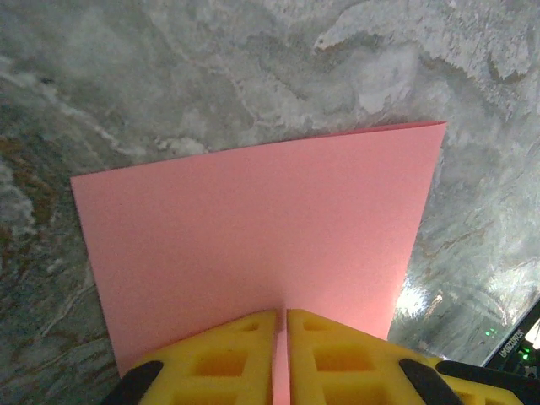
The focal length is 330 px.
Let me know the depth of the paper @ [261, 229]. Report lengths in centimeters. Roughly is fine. 8
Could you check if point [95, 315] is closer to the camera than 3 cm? no
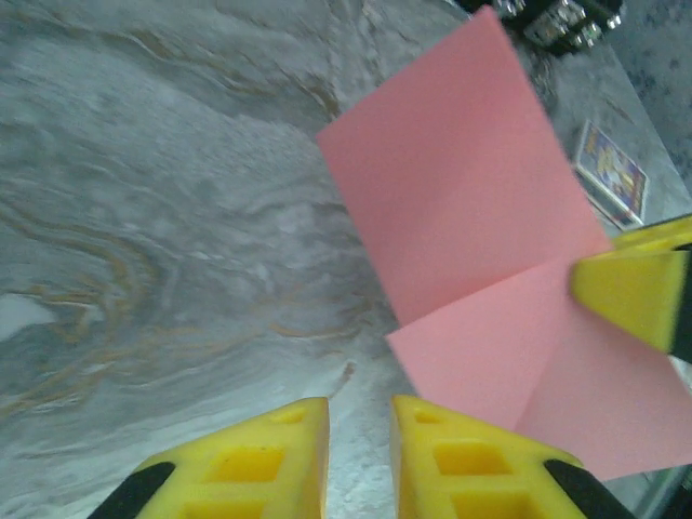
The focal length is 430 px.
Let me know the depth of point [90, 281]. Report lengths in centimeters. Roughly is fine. 19
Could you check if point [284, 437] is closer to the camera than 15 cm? yes
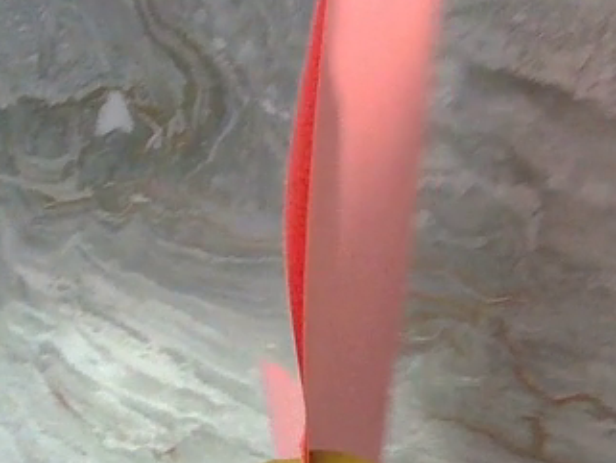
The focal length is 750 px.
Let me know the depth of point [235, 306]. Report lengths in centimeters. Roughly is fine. 25
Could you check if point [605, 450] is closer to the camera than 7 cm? no
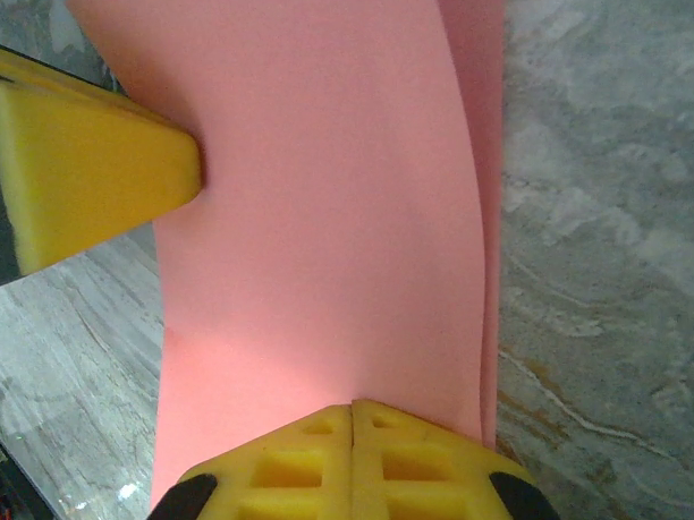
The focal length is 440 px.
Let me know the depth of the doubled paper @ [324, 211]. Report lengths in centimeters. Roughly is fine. 8
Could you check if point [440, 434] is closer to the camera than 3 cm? no
